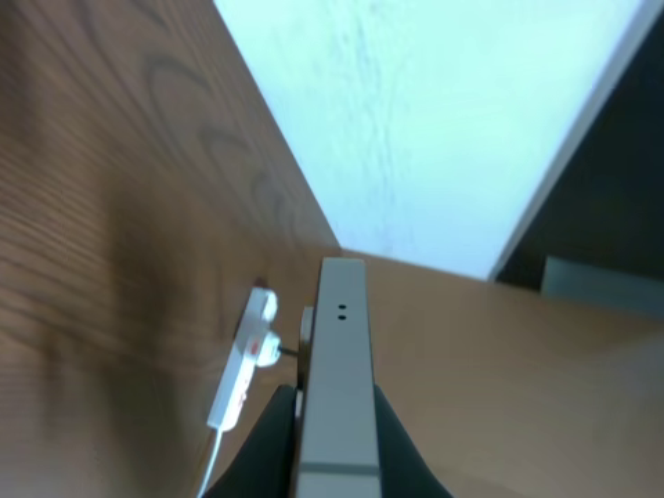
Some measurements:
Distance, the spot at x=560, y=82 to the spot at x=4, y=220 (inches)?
~17.5 in
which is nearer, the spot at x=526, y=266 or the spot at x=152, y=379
The spot at x=152, y=379
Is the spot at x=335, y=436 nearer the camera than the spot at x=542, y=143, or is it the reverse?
The spot at x=335, y=436
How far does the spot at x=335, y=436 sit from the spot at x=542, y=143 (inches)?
~19.4 in
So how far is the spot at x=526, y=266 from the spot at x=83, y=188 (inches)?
~37.5 in
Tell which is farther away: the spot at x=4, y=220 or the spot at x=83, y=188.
The spot at x=83, y=188
